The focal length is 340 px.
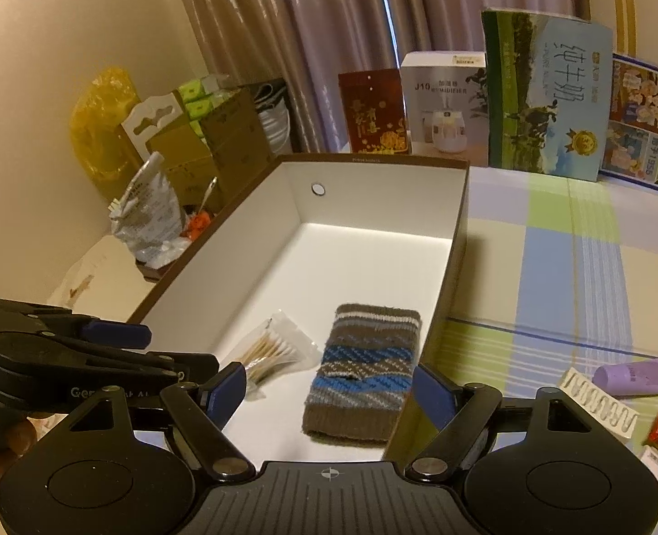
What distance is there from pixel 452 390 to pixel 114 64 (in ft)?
5.723

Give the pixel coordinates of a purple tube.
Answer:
(632, 374)

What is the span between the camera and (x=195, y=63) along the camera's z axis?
58.95 inches

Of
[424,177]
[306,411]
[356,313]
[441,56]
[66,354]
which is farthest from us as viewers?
[441,56]

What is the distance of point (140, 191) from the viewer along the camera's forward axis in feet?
3.000

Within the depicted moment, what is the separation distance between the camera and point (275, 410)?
0.296m

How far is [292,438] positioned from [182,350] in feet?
0.474

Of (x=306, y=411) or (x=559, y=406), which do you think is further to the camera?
(x=306, y=411)

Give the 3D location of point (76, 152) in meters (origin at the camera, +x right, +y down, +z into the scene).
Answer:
(-1.054, -0.499, 1.073)

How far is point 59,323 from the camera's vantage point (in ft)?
0.501

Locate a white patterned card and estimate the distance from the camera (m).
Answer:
(598, 406), 0.185 m

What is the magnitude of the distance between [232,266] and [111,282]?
94.1 cm

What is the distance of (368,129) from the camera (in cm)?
55.1

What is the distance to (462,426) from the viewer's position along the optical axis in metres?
0.069

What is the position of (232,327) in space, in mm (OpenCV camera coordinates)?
(-113, 69, 383)

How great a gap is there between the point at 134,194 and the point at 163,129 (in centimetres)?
33.4

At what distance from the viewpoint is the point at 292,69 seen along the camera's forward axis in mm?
1347

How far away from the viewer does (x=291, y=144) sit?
1.637 meters

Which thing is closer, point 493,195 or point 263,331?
point 263,331
